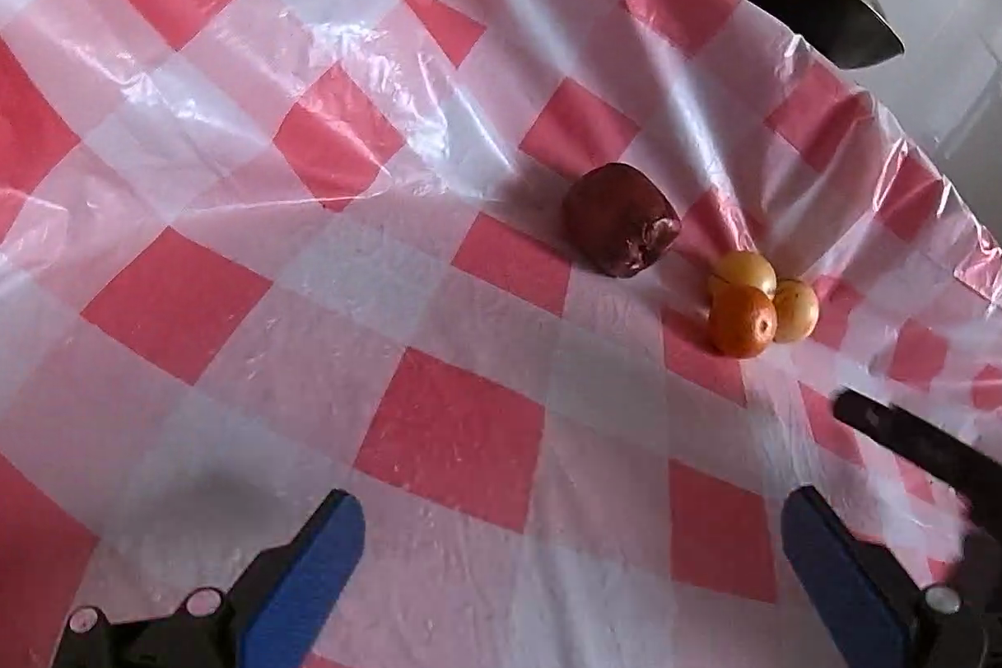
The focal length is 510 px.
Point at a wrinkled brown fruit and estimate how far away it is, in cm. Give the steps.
Pixel: (624, 224)
Edge pixels: (578, 179), (658, 258)
Span in the image = sqrt((658 - 578)^2 + (258 - 179)^2) = 112 px
Physical span ≈ 5.9 cm
Depth = focal length * physical span / span in the image = 510 * 5.9 / 112 = 26.9 cm
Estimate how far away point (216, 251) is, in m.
0.154
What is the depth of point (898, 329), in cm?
36.0
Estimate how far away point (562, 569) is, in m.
0.147
